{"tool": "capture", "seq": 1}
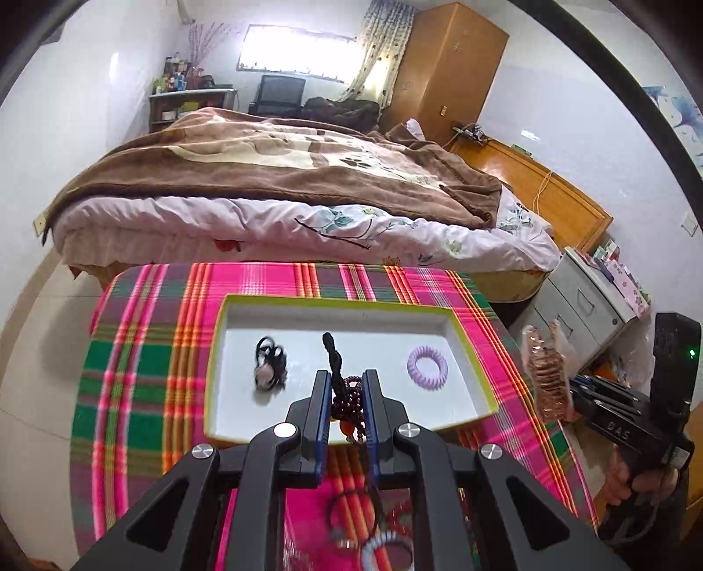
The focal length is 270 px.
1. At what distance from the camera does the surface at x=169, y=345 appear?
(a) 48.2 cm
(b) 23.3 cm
b
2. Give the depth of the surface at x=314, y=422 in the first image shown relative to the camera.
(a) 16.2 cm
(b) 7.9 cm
b
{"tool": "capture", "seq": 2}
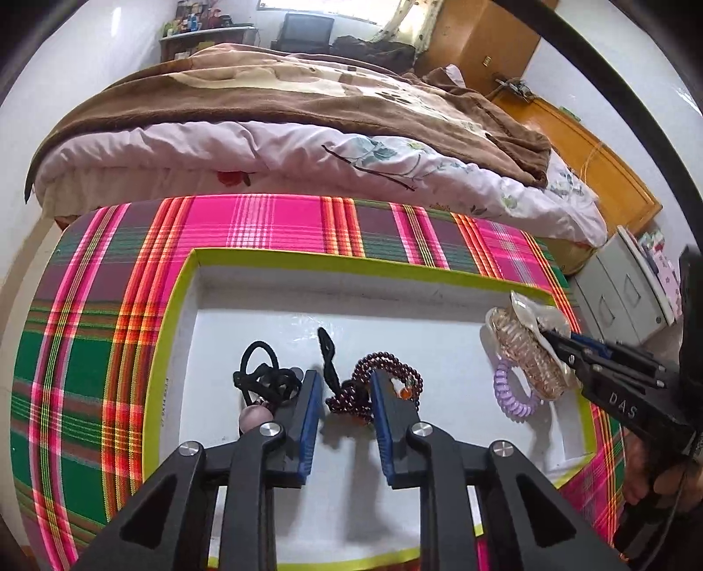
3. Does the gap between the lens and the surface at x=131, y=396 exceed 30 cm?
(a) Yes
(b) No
b
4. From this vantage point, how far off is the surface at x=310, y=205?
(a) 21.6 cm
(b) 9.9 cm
a
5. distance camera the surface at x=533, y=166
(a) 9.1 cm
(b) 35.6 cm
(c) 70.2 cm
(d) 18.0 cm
c
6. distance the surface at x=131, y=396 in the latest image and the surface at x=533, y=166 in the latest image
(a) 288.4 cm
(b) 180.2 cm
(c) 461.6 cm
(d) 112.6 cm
d
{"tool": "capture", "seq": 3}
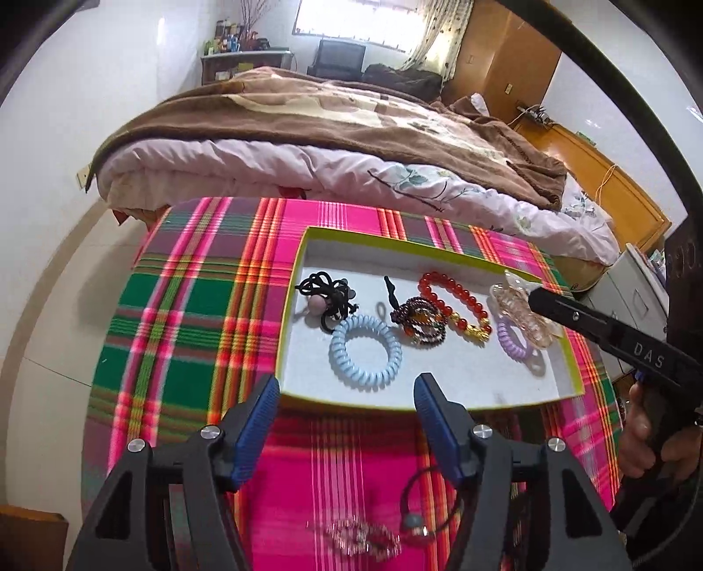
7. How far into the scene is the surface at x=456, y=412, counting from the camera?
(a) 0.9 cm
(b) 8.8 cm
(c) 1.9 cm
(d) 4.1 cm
b
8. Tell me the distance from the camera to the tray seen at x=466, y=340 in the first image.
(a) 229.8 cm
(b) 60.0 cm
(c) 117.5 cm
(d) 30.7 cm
d
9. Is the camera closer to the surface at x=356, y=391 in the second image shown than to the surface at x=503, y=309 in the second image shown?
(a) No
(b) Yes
b
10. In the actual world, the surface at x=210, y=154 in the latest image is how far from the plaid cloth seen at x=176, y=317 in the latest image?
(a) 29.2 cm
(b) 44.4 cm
b
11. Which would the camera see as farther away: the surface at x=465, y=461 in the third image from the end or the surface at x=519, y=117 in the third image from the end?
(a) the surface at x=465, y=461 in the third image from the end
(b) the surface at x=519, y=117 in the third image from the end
b
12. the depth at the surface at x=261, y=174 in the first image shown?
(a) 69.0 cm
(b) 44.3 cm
a
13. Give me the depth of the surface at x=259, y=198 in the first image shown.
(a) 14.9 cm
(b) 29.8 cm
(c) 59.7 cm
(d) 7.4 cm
c
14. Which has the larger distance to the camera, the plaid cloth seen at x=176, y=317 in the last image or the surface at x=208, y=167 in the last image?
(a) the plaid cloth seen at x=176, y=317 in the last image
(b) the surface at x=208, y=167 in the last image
b
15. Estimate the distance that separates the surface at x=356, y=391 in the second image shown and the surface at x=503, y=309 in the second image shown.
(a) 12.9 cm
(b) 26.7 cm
a
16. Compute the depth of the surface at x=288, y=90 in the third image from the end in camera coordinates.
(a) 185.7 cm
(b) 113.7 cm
a
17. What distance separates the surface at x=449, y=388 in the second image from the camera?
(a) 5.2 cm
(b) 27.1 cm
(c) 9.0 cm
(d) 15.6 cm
d
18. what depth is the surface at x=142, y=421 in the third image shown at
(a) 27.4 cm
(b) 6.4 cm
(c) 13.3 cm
c
